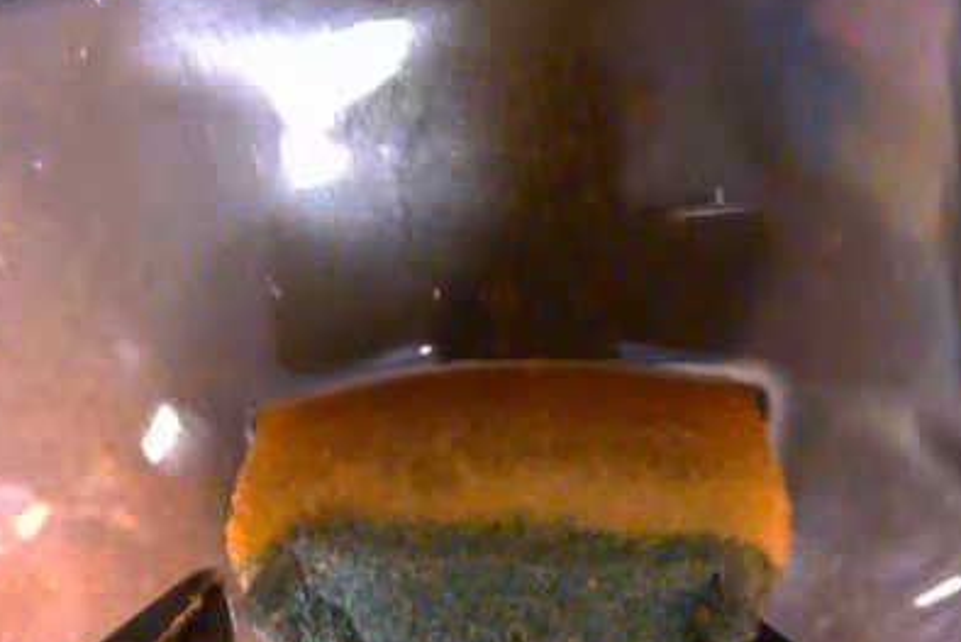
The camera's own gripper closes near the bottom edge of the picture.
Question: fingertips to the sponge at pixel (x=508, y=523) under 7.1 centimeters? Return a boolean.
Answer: true

